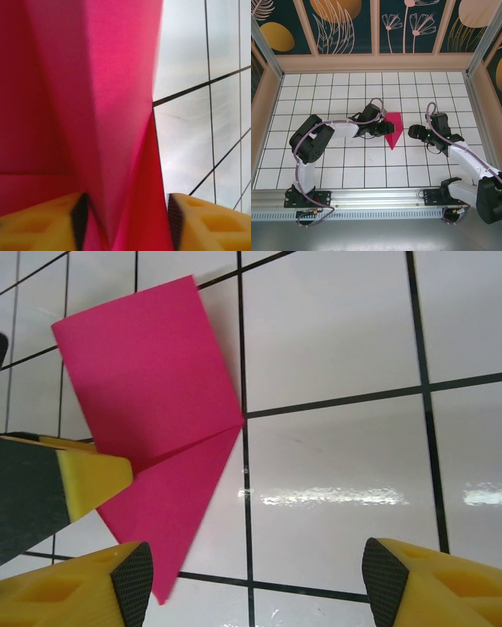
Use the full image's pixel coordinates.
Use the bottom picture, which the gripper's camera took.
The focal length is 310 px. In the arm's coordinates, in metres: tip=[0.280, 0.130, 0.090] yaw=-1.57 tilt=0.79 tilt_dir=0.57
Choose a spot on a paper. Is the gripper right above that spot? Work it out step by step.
Paper: pixel (149, 384)
Where the gripper would land: (329, 530)
Gap right in the picture ~ -0.093 m
Gap up in the picture ~ 0.085 m
Picture right, in the arm's axes = (cos(yaw), sin(yaw)) = (cos(-1.57), sin(-1.57)) = (0.001, -1.000)
Picture up, in the arm's axes = (-sin(yaw), cos(yaw)) = (1.000, 0.001)
Move = gap right * picture right + gap up * picture up = -0.093 * (0.001, -1.000) + 0.085 * (1.000, 0.001) = (0.085, 0.093) m
Goal = tip + move = (0.280, 0.130) + (0.085, 0.093) = (0.365, 0.223) m
Distance to move = sqrt(0.085**2 + 0.093**2) = 0.126 m
Lined up (within 0.02 m)? 0.126 >= 0.02, so no
